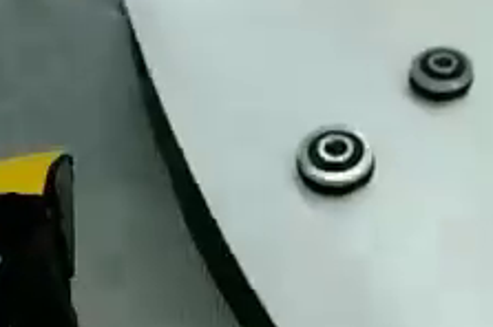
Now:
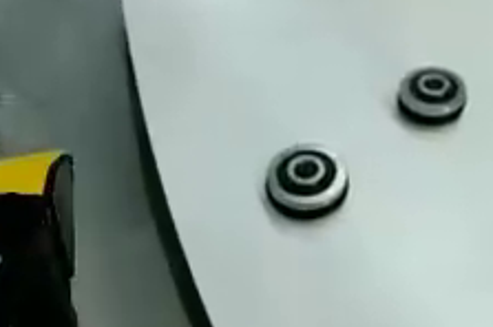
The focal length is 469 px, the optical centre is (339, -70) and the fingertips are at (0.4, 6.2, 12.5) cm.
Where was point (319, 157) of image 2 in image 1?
[347, 137]
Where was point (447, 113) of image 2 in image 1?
[456, 89]
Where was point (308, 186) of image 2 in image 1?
[337, 164]
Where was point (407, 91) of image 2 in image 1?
[419, 69]
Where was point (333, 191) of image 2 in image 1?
[361, 168]
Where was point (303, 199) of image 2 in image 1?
[334, 176]
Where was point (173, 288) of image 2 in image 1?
[202, 270]
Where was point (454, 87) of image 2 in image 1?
[461, 65]
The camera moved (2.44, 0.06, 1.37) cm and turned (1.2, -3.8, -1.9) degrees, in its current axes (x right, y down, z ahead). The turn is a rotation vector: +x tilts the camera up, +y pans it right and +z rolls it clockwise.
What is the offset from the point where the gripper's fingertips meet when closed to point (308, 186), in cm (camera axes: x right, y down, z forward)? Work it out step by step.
Same point in image 1: (337, 164)
Lens distortion: significant, but it mostly cancels in the depth
Corrected for the turn = (337, 164) rotated by (-1.2, 3.8, 1.9) degrees = (360, 177)
Disparity in x = 360 - 308 = 52 px
Pixels from centre = 360 - 339 = 21 px
Depth = (focal length * move right - pixels from centre * move ahead) / disparity = (469 * 2.44 - 21 * 1.37) / 52 = (1144.36 - 28.77) / 52 = 1115.59 / 52 = 21.5 cm
Right of the camera ~ -1.6 cm
Down from the camera ~ 13.1 cm
Offset = (right, down, depth) - fingertips = (-1.6, 13.1, 21.5) - (0.4, 6.2, 12.5) = (-2.0, 6.9, 9.0) cm
Between the fingers? no
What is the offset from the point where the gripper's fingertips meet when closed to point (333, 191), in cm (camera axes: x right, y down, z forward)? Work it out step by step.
Same point in image 1: (361, 168)
Lens distortion: significant, but it mostly cancels in the depth
Corrected for the turn = (361, 168) rotated by (-1.2, 3.8, 1.9) degrees = (385, 183)
Disparity in x = 385 - 333 = 52 px
Pixels from centre = 385 - 339 = 46 px
Depth = (focal length * move right - pixels from centre * move ahead) / disparity = (469 * 2.44 - 46 * 1.37) / 52 = (1144.36 - 63.02) / 52 = 1081.34 / 52 = 20.8 cm
Right of the camera ~ -0.3 cm
Down from the camera ~ 13.0 cm
Offset = (right, down, depth) - fingertips = (-0.3, 13.0, 20.8) - (0.4, 6.2, 12.5) = (-0.7, 6.8, 8.3) cm
Between the fingers? no
